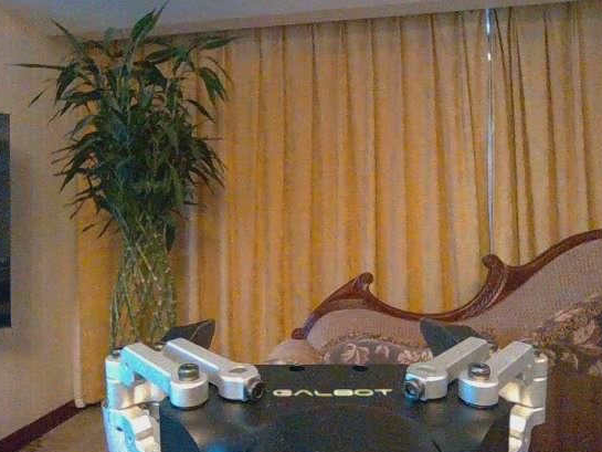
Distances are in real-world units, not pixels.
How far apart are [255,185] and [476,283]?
4.534ft

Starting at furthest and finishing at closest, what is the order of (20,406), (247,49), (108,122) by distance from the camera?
(247,49) > (20,406) > (108,122)

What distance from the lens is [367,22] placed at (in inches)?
101.10

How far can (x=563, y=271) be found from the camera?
1865 millimetres

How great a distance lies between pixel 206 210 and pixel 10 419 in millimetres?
1499

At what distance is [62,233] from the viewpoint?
2614 mm

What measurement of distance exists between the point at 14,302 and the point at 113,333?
72.3 cm

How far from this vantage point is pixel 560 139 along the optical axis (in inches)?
95.85

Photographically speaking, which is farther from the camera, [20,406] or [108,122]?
[20,406]

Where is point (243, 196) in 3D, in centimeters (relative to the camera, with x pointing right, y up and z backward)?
(-34.8, 18.0, -263.3)

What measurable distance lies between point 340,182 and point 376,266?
52.7 centimetres

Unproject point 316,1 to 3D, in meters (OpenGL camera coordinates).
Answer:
(0.081, 1.172, -2.265)

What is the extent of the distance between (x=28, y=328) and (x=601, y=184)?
325.1 centimetres

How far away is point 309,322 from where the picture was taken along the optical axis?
199.2 centimetres

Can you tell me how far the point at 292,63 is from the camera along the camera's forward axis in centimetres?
262.3

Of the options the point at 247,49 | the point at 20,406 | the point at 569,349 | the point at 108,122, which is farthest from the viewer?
the point at 247,49

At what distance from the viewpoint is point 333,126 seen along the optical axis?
8.441ft

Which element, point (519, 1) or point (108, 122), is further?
point (519, 1)

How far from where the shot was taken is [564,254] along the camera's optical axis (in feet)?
6.225

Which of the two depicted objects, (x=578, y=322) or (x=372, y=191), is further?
(x=372, y=191)

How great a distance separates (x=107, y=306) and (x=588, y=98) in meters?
3.081

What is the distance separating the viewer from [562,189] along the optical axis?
2426 mm

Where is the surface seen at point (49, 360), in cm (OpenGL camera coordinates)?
(-146.3, -78.3, -249.1)
